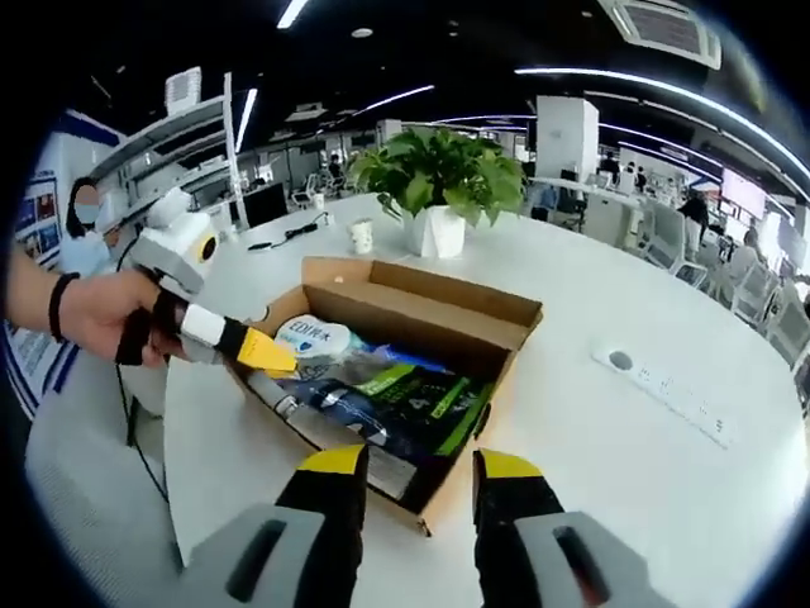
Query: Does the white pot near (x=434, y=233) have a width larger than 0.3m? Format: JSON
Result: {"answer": false}
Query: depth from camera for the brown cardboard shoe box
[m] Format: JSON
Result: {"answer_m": 0.299}
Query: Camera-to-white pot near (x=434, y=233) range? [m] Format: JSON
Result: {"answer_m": 0.555}
